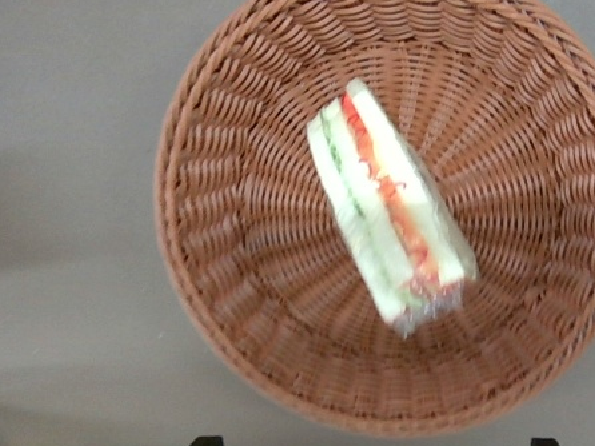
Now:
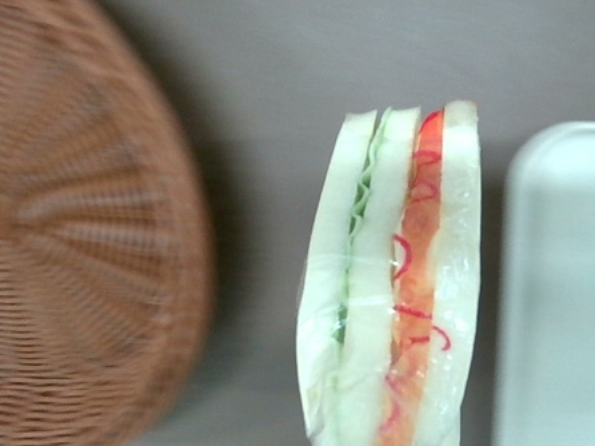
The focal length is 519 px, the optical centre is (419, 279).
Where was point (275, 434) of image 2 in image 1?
out of view
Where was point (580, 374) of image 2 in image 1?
out of view
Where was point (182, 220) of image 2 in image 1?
out of view
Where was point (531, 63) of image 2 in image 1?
out of view
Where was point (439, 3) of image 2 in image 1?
out of view
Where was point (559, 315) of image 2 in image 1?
out of view
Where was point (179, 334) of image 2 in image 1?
out of view
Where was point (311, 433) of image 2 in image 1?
moved
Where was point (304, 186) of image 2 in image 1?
out of view
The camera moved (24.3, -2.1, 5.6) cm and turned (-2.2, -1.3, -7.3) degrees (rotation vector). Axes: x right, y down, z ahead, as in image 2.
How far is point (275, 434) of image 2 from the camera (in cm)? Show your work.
Same point in image 1: out of view, so can't triangulate
Depth ≈ 34.1 cm
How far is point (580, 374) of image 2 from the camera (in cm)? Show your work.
Same point in image 1: out of view, so can't triangulate
Depth ≈ 30.7 cm
